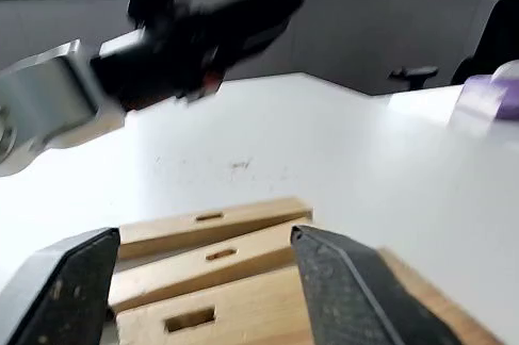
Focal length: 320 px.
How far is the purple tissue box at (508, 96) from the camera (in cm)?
57.4
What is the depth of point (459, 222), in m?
0.351
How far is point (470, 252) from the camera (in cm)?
31.2
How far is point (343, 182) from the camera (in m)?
0.427
